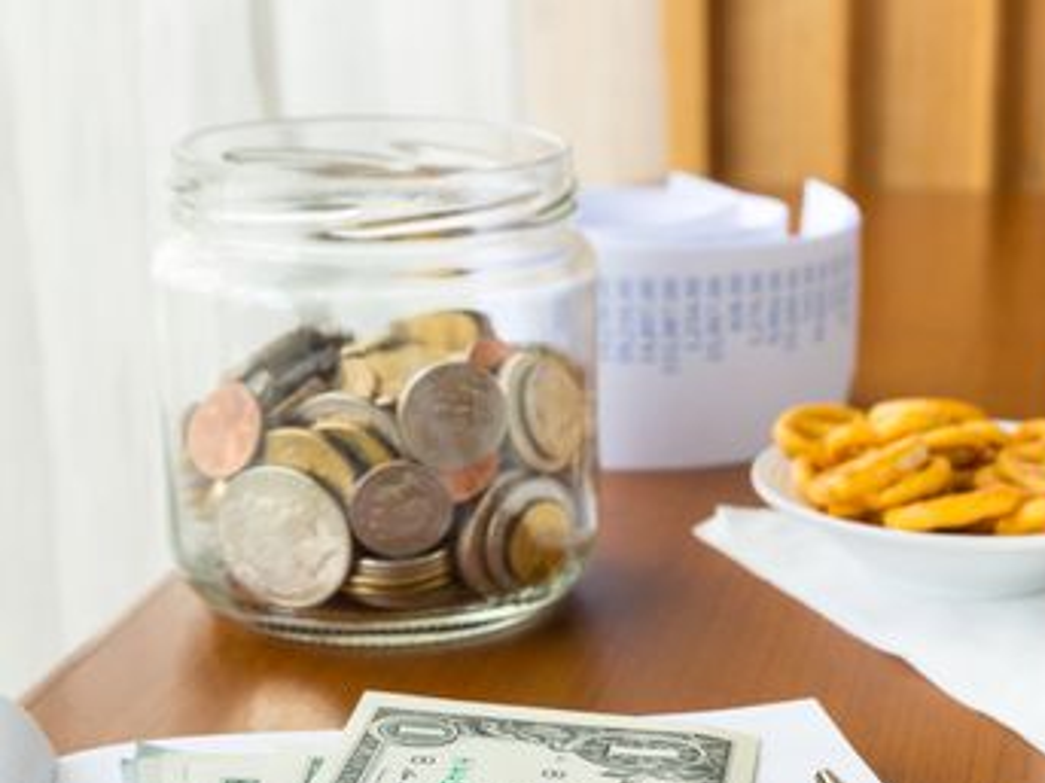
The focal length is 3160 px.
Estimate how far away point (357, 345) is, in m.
0.56
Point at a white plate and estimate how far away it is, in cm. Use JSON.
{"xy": [918, 549], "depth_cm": 56.1}
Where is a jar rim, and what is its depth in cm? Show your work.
Location: (370, 178)
Endpoints: (172, 181), (574, 178)
Size in the image = √((574 − 172)² + (181 − 178)²) = 402 px
True size ≈ 7.2 cm
Distance from the camera = focal length × true size ÷ size in the image = 3160 × 7.2 ÷ 402 = 56.6 cm
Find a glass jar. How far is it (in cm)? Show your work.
Location: (376, 376)
Endpoints: (357, 120), (394, 644)
Size in the image = √((394 − 357)² + (644 − 120)²) = 525 px
True size ≈ 9.3 cm
Distance from the camera = focal length × true size ÷ size in the image = 3160 × 9.3 ÷ 525 = 56.0 cm
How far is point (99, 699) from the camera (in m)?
0.53
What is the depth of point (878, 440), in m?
0.59
